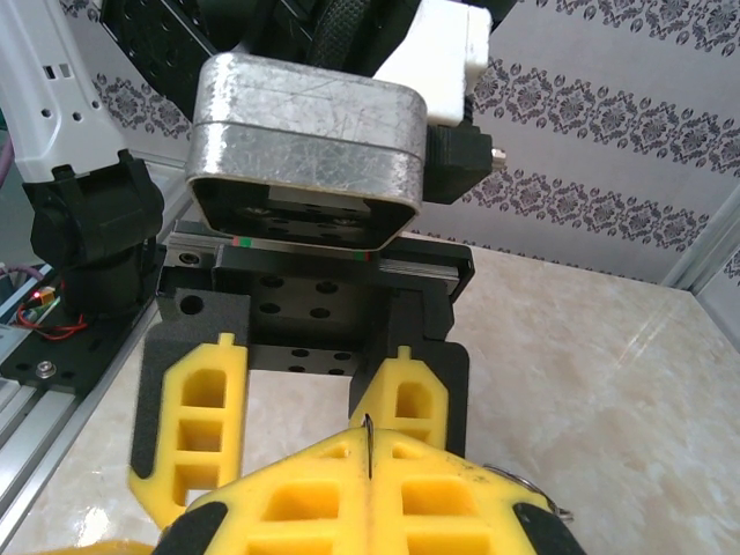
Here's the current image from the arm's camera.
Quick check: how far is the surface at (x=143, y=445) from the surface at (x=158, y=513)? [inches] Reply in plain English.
Between the surface at (x=143, y=445) and the surface at (x=158, y=513), the distance is 0.6 inches.

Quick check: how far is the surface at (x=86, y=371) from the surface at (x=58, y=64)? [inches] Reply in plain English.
Between the surface at (x=86, y=371) and the surface at (x=58, y=64), the distance is 9.0 inches.

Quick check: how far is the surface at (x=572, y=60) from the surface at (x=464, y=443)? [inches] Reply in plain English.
Between the surface at (x=572, y=60) and the surface at (x=464, y=443), the distance is 23.4 inches.

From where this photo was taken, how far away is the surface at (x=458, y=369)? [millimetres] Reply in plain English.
Seen from the camera, the surface at (x=458, y=369) lies at a depth of 133 millimetres.

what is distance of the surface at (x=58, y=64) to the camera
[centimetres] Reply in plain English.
Looking through the camera, the surface at (x=58, y=64) is about 30.1 centimetres away.

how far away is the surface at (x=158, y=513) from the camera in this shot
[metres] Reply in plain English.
The surface at (x=158, y=513) appears at a camera distance of 0.107 metres.

